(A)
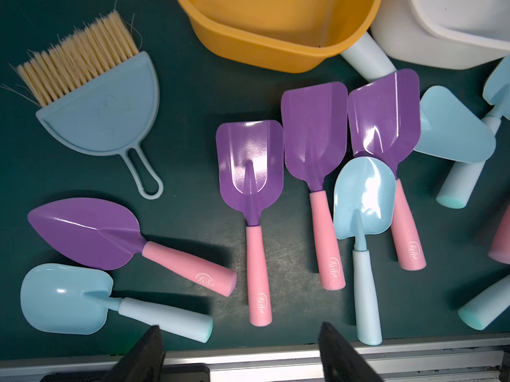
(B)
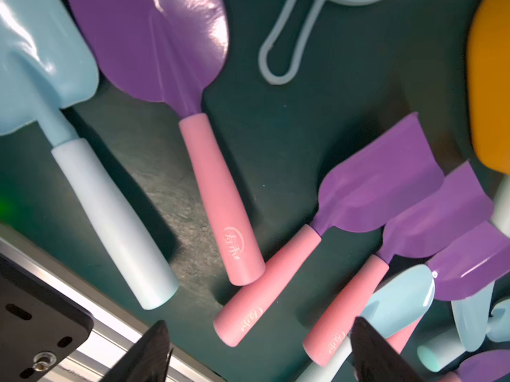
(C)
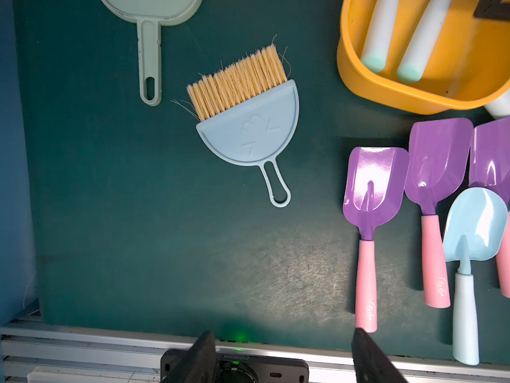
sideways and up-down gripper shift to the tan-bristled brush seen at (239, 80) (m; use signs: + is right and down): [-0.049, -0.095]
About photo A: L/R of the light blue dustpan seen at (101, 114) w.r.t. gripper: left
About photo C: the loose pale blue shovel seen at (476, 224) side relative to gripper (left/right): right
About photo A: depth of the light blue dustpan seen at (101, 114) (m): 0.215
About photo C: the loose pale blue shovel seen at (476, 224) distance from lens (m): 0.260
